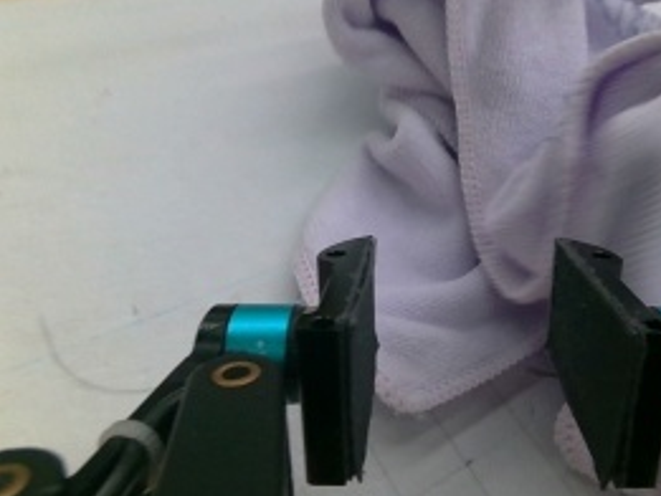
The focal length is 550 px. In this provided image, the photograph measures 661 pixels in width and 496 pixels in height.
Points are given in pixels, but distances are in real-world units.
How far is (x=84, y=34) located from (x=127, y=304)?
0.524 feet

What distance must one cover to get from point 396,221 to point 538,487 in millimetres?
92

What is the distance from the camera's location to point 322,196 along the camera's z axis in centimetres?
19.9

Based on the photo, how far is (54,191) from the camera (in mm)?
201

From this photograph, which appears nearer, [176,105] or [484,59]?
[484,59]

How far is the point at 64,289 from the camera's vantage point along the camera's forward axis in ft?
0.569

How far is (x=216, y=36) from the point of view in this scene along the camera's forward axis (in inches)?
10.73

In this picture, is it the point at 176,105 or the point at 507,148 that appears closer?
the point at 507,148

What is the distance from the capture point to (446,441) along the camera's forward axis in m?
0.141

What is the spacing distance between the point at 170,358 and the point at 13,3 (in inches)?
8.63

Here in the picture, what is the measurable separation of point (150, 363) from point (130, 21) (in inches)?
7.46

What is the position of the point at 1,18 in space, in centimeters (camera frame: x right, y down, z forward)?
(-14.7, -10.4, 27.5)

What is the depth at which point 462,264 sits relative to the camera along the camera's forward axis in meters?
0.165

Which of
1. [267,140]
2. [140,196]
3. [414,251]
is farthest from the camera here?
[267,140]

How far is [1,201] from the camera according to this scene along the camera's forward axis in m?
0.197

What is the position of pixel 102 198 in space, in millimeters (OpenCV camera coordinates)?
(-76, -17, 199)

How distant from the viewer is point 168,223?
191 millimetres
